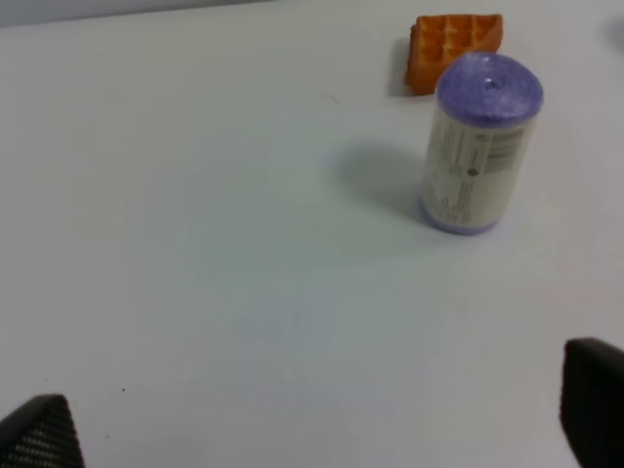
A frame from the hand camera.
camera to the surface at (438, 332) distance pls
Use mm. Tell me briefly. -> I'd estimate 427 millimeters.
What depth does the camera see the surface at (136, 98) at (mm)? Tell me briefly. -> Looks like 614 millimeters.
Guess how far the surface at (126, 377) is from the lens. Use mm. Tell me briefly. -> About 412 millimeters.
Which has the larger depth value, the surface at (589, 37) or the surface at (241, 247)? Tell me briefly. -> The surface at (589, 37) is the farther one.
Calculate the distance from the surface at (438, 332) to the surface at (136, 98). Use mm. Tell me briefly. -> That's roughly 389 millimeters.
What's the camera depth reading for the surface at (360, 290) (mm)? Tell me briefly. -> Close to 452 millimeters.
